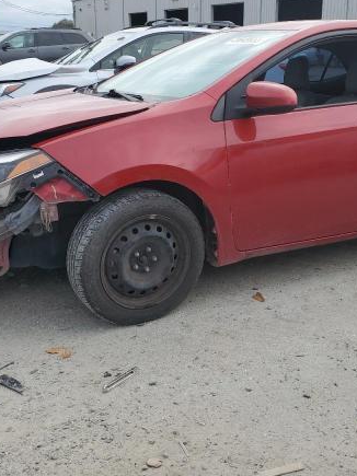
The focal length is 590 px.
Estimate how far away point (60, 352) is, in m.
3.137
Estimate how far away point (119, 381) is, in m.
2.883
